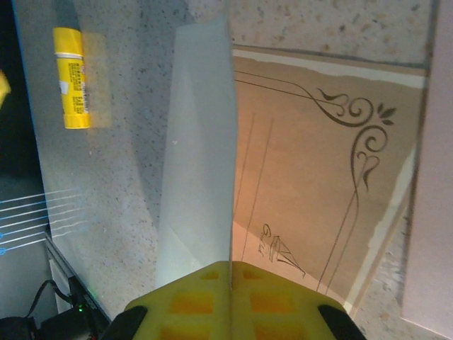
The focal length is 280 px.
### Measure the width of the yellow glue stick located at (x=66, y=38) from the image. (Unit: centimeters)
2.4 cm wide.

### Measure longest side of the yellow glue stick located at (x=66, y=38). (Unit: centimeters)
Around 10.0 cm long.

